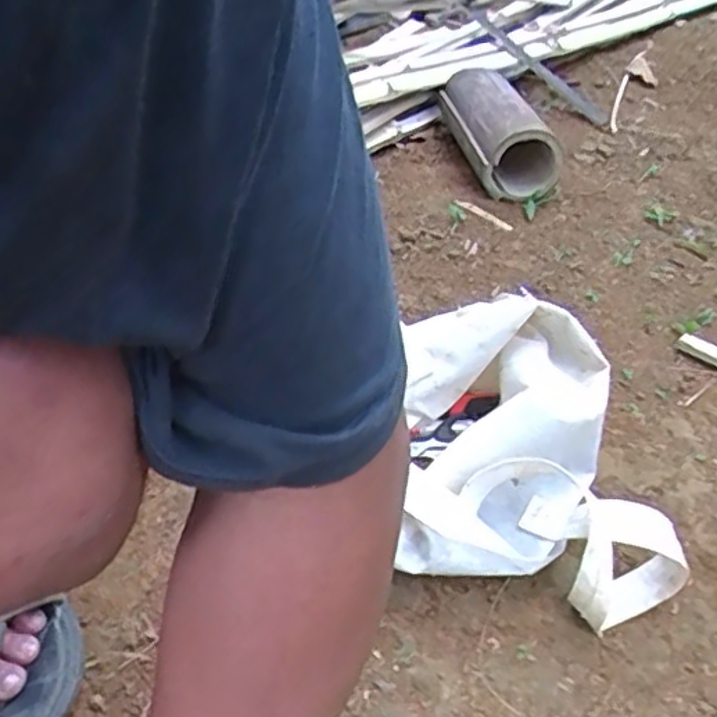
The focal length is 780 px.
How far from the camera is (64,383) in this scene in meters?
0.195

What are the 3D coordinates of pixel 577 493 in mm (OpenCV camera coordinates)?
(162, 100, 575)

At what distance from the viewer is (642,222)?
1.026 metres

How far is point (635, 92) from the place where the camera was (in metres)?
1.424

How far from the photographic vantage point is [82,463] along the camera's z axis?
0.205m

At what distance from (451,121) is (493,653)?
0.818 m

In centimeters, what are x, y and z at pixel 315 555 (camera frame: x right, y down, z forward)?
(-1.5, 6.8, 26.8)

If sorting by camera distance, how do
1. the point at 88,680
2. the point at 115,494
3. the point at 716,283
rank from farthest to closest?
the point at 716,283
the point at 88,680
the point at 115,494

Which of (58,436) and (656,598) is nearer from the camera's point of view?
(58,436)

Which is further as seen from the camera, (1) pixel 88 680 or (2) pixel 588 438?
(2) pixel 588 438

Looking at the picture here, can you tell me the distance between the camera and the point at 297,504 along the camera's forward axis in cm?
25.9

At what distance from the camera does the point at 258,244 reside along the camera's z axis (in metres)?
0.194

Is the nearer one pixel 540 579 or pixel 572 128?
pixel 540 579

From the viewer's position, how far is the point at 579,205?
3.385 ft

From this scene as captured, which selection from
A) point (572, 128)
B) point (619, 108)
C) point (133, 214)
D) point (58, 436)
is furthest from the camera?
point (619, 108)

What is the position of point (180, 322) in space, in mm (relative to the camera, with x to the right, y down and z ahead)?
(-44, -9, 191)

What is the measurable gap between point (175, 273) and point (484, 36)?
1397 millimetres

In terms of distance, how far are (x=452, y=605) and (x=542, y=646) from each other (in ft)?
0.218

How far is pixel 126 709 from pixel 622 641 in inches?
13.15

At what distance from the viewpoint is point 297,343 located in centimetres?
22.6

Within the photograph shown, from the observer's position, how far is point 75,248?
0.536 ft

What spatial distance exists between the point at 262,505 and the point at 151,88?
14.8cm

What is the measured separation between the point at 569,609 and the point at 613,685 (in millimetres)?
55
